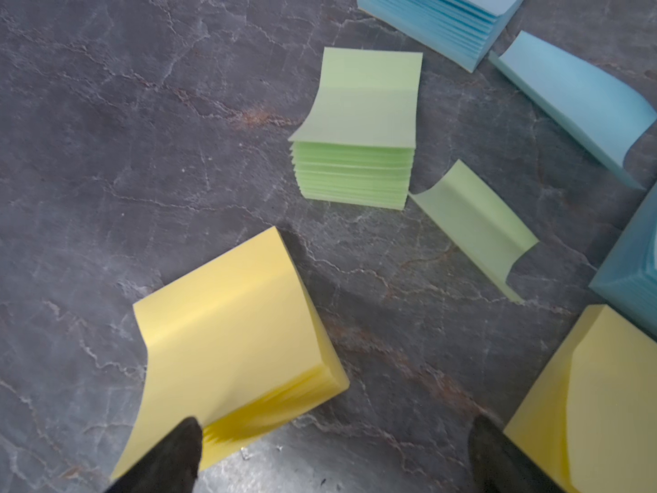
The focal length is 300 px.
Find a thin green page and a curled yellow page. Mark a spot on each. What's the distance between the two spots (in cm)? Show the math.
Thin green page: pixel (463, 206), depth ≈ 14.8 cm
Curled yellow page: pixel (243, 310), depth ≈ 13.6 cm
Offset in the image plane ≈ 11.3 cm
Depth offset = 14.8 - 13.6 = 1.2 cm
Distance = √(offset in the image plane² + depth offset²) = √(11.3² + 1.2²) = 11.4 cm
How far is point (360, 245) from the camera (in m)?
0.151
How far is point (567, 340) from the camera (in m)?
0.132
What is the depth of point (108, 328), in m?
0.154
